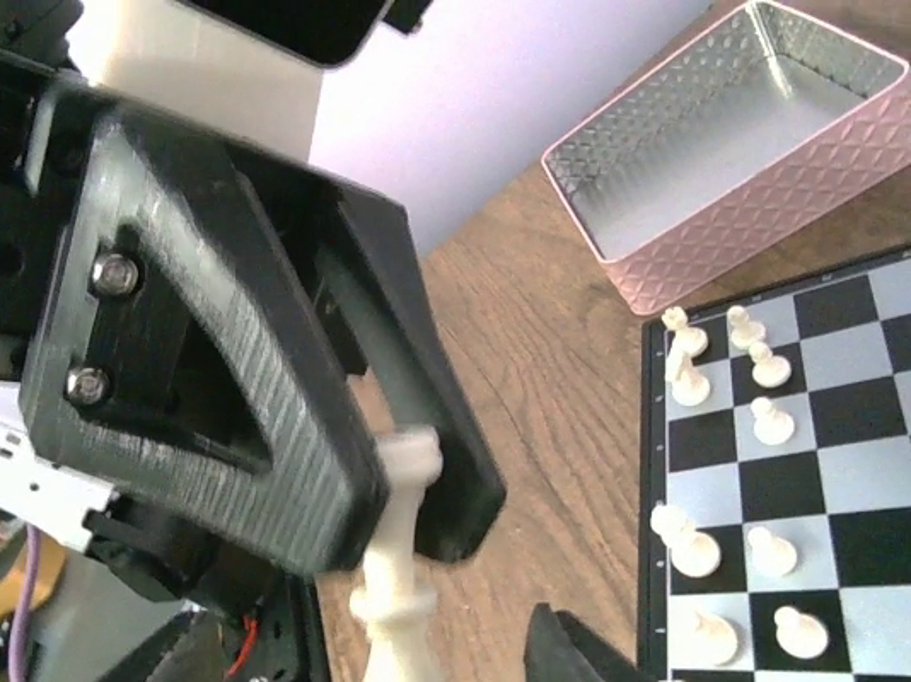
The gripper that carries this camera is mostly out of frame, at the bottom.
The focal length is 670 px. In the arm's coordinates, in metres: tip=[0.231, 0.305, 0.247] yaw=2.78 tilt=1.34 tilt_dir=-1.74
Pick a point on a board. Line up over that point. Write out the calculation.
Board: at (829, 490)
Going straight down, the gripper lands at: (380, 654)
Gap right in the image ~ 0.071 m
Gap up in the image ~ 0.134 m
Image right, in the arm's axes = (cos(yaw), sin(yaw)) = (cos(2.78), sin(2.78)) = (-0.935, 0.354)
Image up, in the arm's axes = (-sin(yaw), cos(yaw)) = (-0.354, -0.935)
Move = gap right * image right + gap up * image up = 0.071 * (-0.935, 0.354) + 0.134 * (-0.354, -0.935) = (-0.114, -0.100) m
New position = tip + move = (0.231, 0.305) + (-0.114, -0.100) = (0.117, 0.205) m
Distance to move = sqrt((-0.114)**2 + (-0.100)**2) = 0.152 m
Already lined up (within 0.02 m)? 0.152 >= 0.02, so no
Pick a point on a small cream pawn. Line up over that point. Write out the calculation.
Small cream pawn: at (768, 367)
Going straight down, the gripper lands at: (380, 654)
Gap right in the image ~ 0.079 m
Gap up in the image ~ 0.201 m
Image right, in the arm's axes = (cos(yaw), sin(yaw)) = (cos(2.78), sin(2.78)) = (-0.935, 0.354)
Image up, in the arm's axes = (-sin(yaw), cos(yaw)) = (-0.354, -0.935)
Move = gap right * image right + gap up * image up = 0.079 * (-0.935, 0.354) + 0.201 * (-0.354, -0.935) = (-0.145, -0.160) m
New position = tip + move = (0.231, 0.305) + (-0.145, -0.160) = (0.086, 0.145) m
Distance to move = sqrt((-0.145)**2 + (-0.160)**2) = 0.216 m
Already lined up (within 0.02 m)? 0.216 >= 0.02, so no
